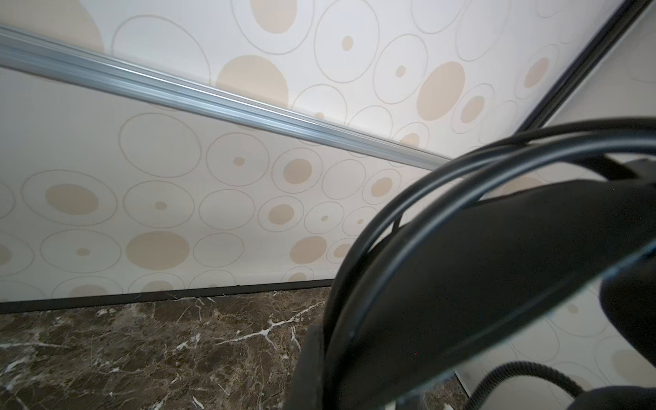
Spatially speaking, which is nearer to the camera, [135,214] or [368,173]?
[135,214]

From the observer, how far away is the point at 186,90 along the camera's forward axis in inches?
12.05

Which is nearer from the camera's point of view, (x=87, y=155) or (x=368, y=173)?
(x=87, y=155)

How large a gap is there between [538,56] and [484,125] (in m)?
0.148

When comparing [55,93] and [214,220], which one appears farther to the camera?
[214,220]

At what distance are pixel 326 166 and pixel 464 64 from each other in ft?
1.024

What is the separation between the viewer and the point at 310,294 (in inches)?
26.16

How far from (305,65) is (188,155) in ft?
0.746

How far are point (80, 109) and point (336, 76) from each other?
34.5cm

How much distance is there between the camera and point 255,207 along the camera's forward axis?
1.634 ft

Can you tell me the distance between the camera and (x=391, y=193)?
2.017 feet

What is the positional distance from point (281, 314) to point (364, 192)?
344 millimetres

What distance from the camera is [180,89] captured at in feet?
0.994

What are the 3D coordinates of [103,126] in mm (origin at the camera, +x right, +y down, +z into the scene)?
(-302, -100, 323)

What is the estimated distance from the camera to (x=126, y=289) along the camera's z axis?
504mm

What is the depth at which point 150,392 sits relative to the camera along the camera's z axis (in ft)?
1.322

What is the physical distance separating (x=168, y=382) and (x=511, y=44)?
2.784ft

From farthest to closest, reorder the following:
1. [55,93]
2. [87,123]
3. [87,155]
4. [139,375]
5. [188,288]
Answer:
[188,288] > [139,375] > [87,155] > [87,123] > [55,93]

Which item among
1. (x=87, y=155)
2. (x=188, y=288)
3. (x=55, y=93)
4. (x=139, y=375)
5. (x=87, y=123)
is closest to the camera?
(x=55, y=93)

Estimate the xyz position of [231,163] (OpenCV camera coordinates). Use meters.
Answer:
(-0.168, -0.069, 0.419)

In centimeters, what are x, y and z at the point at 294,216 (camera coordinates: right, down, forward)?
(-7.6, 2.5, 55.4)

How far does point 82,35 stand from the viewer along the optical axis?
262mm

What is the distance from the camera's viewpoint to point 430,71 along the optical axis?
0.428 meters
